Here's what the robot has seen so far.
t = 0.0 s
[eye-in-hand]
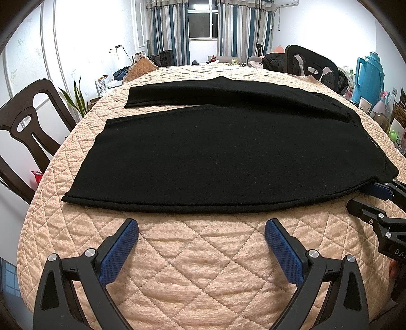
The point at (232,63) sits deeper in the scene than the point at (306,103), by 122.7 cm.
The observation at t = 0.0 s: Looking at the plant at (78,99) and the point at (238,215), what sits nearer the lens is the point at (238,215).
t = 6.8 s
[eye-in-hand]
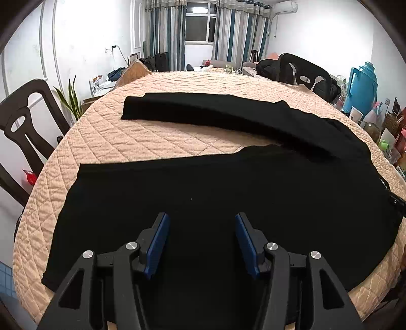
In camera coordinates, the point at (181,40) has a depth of 283.2 cm.
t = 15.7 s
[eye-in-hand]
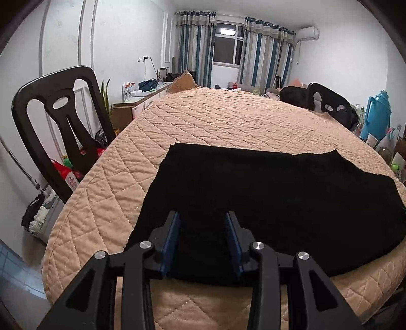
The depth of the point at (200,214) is 13.3 cm.
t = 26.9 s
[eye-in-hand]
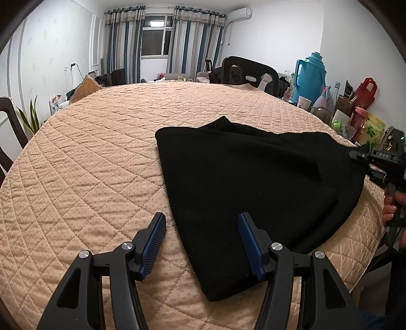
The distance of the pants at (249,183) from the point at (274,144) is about 11.0 cm.
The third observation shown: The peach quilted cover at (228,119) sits 32.0 cm from the camera.
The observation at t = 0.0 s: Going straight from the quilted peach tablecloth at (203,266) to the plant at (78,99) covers 173.9 cm.
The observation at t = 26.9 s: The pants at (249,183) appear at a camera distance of 15.9 cm.
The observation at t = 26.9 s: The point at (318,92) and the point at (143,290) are 93.8 cm apart.
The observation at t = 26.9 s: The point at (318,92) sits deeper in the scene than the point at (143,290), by 46.8 cm.
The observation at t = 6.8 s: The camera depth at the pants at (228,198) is 14.7 cm.
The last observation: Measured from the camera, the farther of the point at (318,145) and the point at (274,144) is the point at (318,145).
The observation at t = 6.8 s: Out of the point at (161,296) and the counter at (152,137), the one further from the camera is the counter at (152,137).
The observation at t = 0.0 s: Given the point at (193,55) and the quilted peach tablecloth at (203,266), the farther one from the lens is the point at (193,55).
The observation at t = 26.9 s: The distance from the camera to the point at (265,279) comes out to 6.1 cm.
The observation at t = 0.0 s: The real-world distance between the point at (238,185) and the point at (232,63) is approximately 187.8 cm.
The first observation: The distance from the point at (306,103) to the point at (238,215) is 26.5 cm.
